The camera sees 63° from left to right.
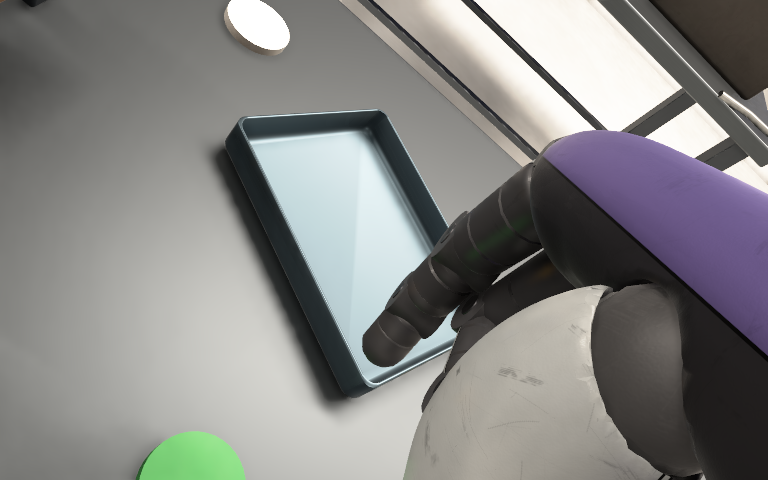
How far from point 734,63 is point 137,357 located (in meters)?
1.735

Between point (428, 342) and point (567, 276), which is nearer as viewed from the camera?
point (567, 276)

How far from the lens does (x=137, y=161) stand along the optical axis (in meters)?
0.426

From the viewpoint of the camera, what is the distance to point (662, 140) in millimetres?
3183

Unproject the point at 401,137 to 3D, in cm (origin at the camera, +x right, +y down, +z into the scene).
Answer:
(1.7, -10.1, 61.3)

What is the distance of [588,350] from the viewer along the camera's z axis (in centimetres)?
12.3

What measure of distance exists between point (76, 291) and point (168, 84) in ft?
0.612

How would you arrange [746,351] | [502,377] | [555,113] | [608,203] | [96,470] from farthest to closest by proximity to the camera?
[555,113], [96,470], [608,203], [502,377], [746,351]

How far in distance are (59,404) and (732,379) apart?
1.078ft

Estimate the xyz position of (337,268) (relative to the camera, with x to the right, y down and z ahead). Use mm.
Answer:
(-36, 22, 481)

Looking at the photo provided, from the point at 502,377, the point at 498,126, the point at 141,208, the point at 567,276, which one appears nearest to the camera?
the point at 502,377

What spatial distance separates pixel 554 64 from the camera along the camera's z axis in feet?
9.324

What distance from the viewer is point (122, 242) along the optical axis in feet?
1.285

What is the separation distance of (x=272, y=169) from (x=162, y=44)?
13.1 cm

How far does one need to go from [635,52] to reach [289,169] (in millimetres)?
3604

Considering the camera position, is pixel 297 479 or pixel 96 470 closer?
pixel 96 470

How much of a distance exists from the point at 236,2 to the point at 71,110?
20.1 centimetres

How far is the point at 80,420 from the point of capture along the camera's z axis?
33.0 centimetres

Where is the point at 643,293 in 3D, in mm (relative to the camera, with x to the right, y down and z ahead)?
(53, 11, 127)

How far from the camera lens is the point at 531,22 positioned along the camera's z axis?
9.571 ft

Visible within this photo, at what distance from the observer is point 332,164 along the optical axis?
1.748 feet

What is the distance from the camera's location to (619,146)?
174mm

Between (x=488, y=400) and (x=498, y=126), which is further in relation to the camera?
(x=498, y=126)
